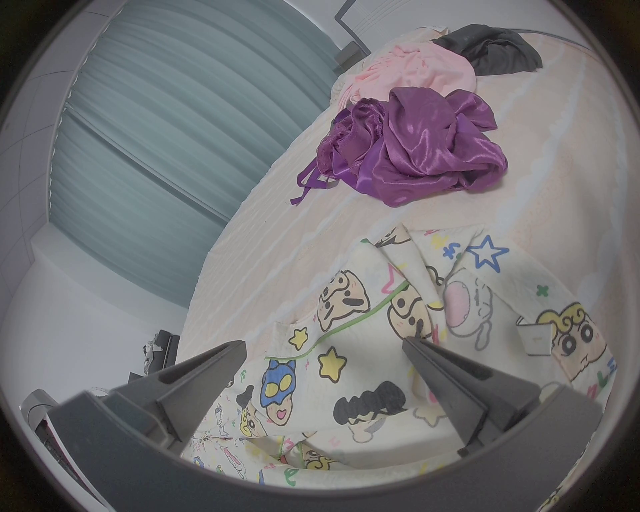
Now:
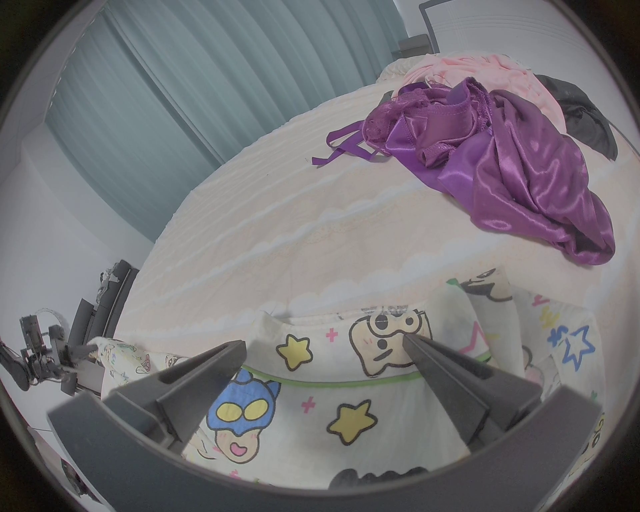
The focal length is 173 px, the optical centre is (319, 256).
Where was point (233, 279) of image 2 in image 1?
[260, 300]
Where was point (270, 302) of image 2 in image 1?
[283, 302]
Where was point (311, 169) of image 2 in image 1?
[293, 208]
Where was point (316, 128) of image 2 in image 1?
[291, 169]
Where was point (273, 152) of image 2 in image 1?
[265, 201]
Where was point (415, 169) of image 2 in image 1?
[353, 183]
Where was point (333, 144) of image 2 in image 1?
[302, 183]
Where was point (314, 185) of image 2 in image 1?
[296, 220]
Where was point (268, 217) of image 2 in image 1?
[272, 252]
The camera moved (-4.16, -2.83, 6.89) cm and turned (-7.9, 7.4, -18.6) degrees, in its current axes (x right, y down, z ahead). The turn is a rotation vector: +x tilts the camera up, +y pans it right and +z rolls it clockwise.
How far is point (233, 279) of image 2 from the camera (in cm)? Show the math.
In image 1: (260, 300)
Lens distortion: small
Corrected for the turn = (260, 300) rotated by (7.9, -7.4, 18.6) degrees = (228, 252)
Disparity in y = 252 - 279 = -27 px
Pixels from centre = 252 - 256 = -4 px
Depth = (focal length * move down - pixels from centre * move ahead) / disparity = (173 * (-2.83) - (-4) * 6.89) / (-27) = (-489.59 - (-27.56)) / (-27) = -462.03 / (-27) = 17.1 cm
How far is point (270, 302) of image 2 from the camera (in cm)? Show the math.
In image 1: (283, 302)
Lens distortion: small
Corrected for the turn = (283, 302) rotated by (7.9, -7.4, 18.6) degrees = (251, 261)
Disparity in y = 261 - 302 = -41 px
Pixels from centre = 261 - 256 = 5 px
Depth = (focal length * move down - pixels from centre * move ahead) / disparity = (173 * (-2.83) - 5 * 6.89) / (-41) = (-489.59 - 34.45) / (-41) = -524.04 / (-41) = 12.8 cm
